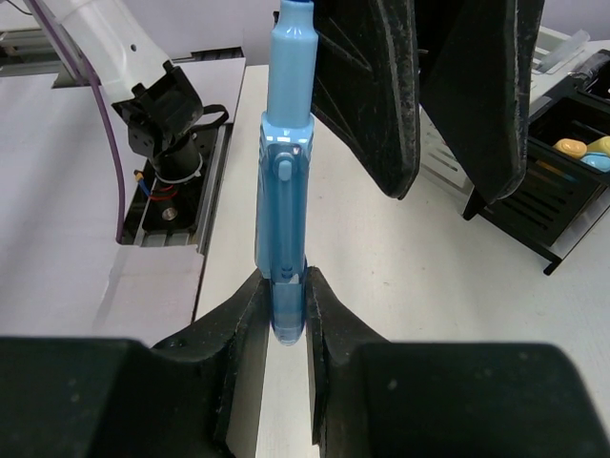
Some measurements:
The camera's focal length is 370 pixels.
The distance between the lens and the spot at (313, 181) is 49 centimeters.
As far as I can tell, the spot at (482, 292) is 38 centimeters from the camera.
The picture puts the spot at (399, 250) at a depth of 42 centimeters.
The distance between the camera and the spot at (585, 342) comes out to 34 centimeters.
Going straight from the spot at (313, 181) to the spot at (251, 279) covers 38 centimeters.
The distance between the camera and the spot at (128, 275) comes out to 43 centimeters.
Between the spot at (128, 275) and the spot at (585, 342), the distance is 48 centimeters.
